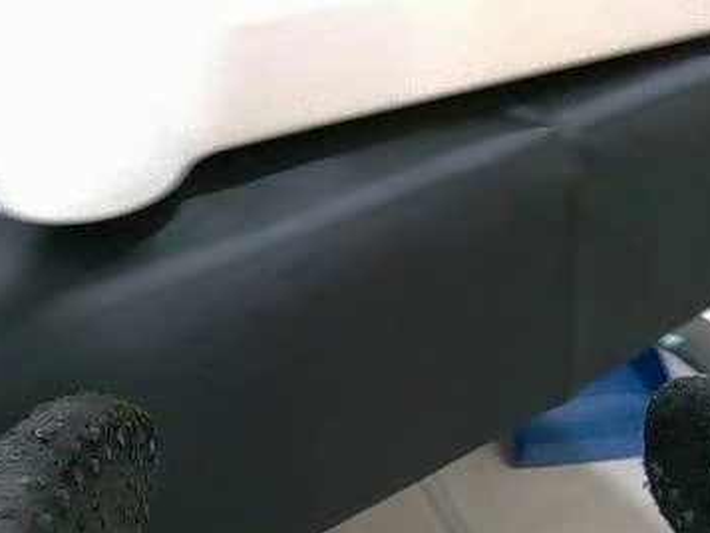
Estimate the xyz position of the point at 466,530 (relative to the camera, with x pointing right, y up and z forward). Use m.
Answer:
(0.129, -0.305, 0.915)

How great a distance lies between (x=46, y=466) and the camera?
2.87 inches

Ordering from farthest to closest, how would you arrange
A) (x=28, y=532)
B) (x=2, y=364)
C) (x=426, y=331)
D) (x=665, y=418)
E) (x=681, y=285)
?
(x=681, y=285)
(x=426, y=331)
(x=2, y=364)
(x=665, y=418)
(x=28, y=532)

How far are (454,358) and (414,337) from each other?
0.87 inches

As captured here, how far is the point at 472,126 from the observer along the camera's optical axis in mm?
264

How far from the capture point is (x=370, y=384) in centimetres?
24.9

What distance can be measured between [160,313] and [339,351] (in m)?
0.057

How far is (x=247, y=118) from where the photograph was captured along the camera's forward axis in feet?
0.764

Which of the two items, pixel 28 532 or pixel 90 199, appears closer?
pixel 28 532

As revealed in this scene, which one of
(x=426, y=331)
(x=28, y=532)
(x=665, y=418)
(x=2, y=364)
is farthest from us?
(x=426, y=331)

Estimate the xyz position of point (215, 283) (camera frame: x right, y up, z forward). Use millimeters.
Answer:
(-36, -5, 210)

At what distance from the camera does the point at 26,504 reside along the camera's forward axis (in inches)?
2.66

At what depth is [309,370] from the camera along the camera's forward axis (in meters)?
0.232

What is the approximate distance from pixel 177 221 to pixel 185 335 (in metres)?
0.030

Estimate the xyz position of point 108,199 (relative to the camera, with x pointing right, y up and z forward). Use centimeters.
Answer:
(-6.1, 1.6, 20.4)

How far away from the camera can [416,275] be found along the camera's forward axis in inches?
9.61

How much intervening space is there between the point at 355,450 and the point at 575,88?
14.6 centimetres

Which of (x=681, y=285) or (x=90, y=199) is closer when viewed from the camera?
(x=90, y=199)

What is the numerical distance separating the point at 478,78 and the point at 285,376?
0.118 metres

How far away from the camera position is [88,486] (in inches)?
2.99

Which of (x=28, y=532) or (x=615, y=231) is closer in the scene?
(x=28, y=532)

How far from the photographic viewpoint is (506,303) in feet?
0.894
